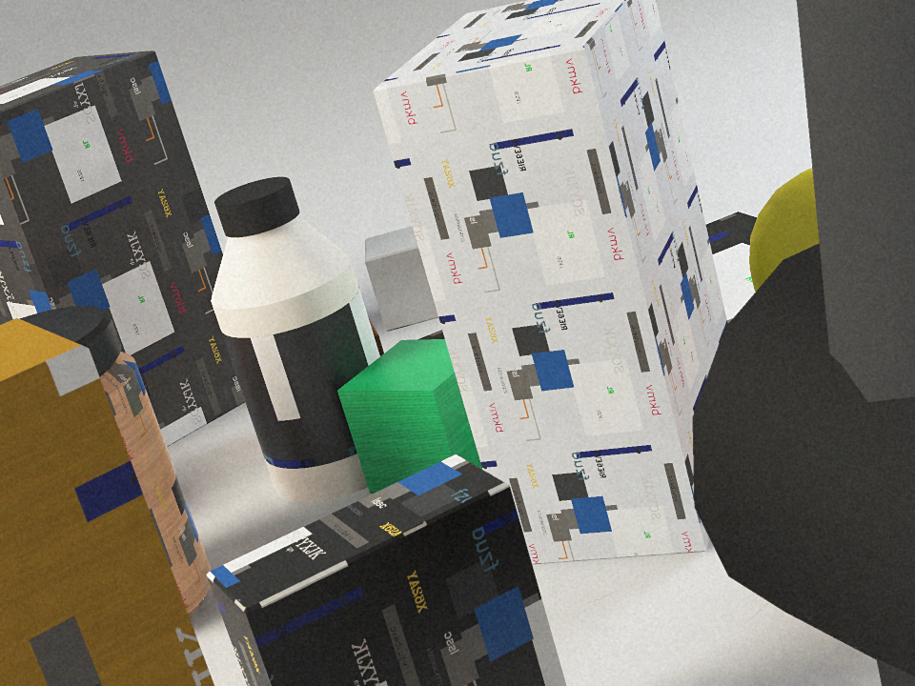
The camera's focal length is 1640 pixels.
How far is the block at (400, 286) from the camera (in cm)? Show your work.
Physical size ~ 4.8 cm
Edge pixels: (385, 233), (411, 324)
Size in the image = sqrt((411 - 385)**2 + (324 - 233)**2) = 95 px
Depth = focal length * physical size / size in the image = 1640 * 4.8 / 95 = 82.9 cm
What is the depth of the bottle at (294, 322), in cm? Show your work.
Physical size ~ 12.6 cm
Edge pixels: (248, 183), (351, 493)
Size in the image = sqrt((351 - 248)**2 + (493 - 183)**2) = 327 px
Depth = focal length * physical size / size in the image = 1640 * 12.6 / 327 = 63.2 cm
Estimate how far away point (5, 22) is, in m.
2.759
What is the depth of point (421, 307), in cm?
79.8
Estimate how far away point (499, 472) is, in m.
0.536
